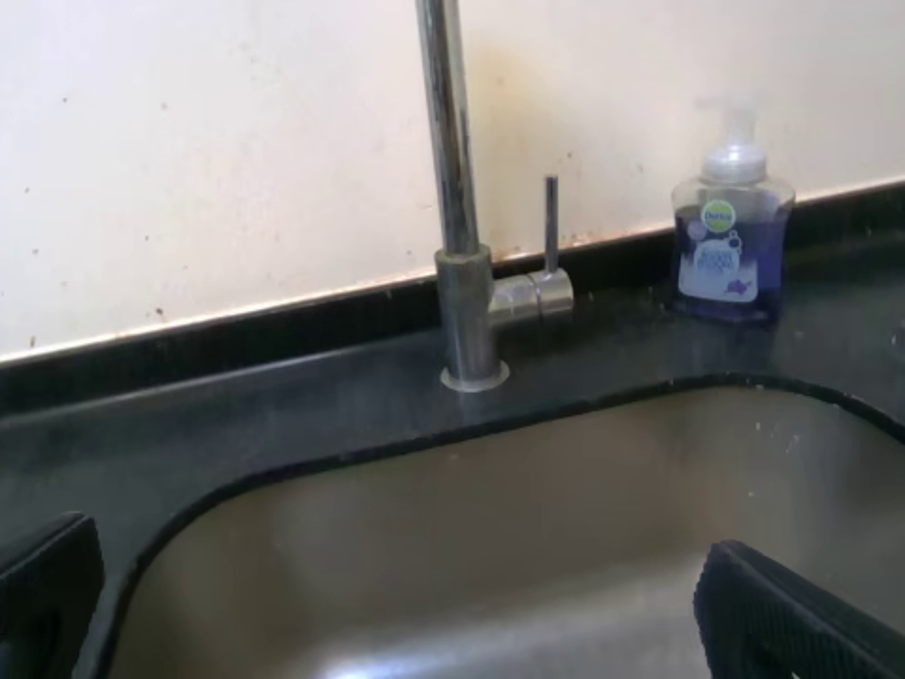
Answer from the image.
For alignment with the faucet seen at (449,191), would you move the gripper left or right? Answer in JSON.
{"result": "right"}
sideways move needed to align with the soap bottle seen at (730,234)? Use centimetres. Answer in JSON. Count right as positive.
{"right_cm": 22.8}
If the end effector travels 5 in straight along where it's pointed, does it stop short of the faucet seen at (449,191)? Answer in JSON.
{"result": true}
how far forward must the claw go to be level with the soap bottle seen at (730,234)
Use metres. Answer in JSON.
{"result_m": 0.350}
